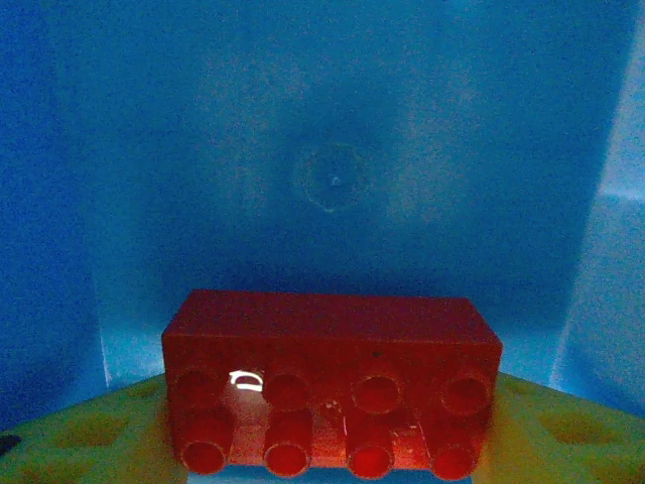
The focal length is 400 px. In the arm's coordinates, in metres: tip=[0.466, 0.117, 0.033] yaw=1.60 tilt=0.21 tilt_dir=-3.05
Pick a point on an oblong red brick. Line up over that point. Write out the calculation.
Oblong red brick: pixel (331, 377)
Going straight down, the gripper lands at: (329, 392)
Offset right in the picture ≈ 0.000 m
Offset up in the picture ≈ 0.015 m
Picture right, in the arm's axes = (cos(yaw), sin(yaw)) = (cos(1.60), sin(1.60)) = (-0.029, 1.000)
Picture up, in the arm's axes = (-sin(yaw), cos(yaw)) = (-1.000, -0.029)
Move = offset right × picture right + offset up × picture up = 0.000 × (-0.029, 1.000) + 0.015 × (-1.000, -0.029) = (-0.015, 0.000) m
Target = tip + move = (0.466, 0.117) + (-0.015, 0.000) = (0.451, 0.117) m
Length of the move = √((-0.015)² + 0.000²) = 0.015 m
Already lined up (within 0.02 m)? 0.015 < 0.02, so yes
